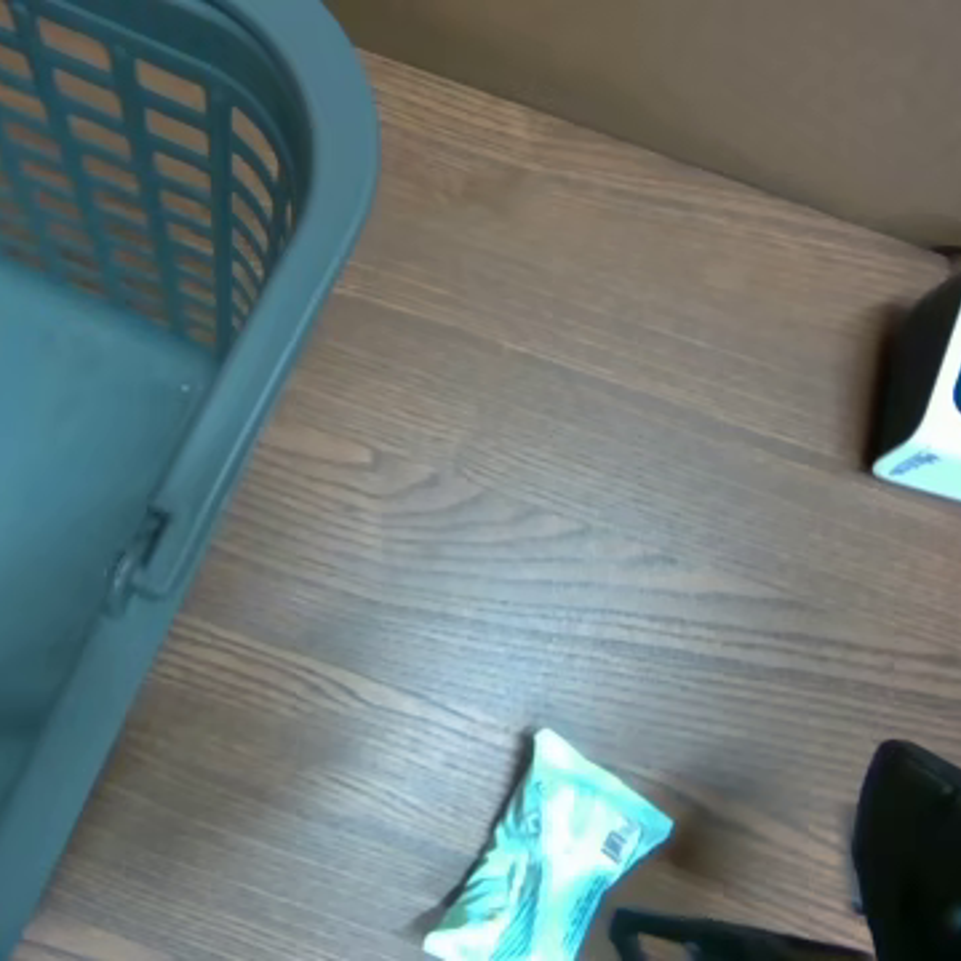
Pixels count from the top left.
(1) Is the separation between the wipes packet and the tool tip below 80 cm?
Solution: Yep.
